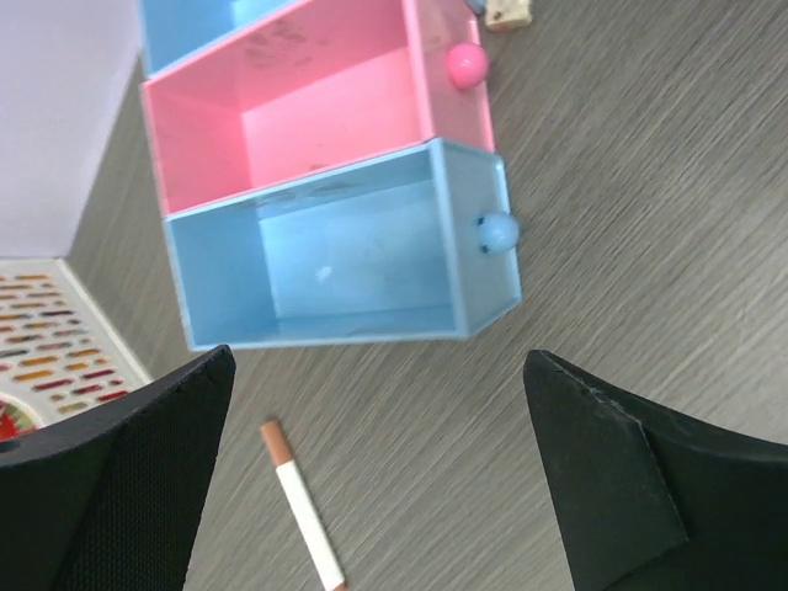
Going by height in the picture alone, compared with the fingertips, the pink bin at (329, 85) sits higher.
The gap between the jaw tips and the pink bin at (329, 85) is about 199 mm.
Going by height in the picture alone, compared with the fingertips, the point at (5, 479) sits lower.
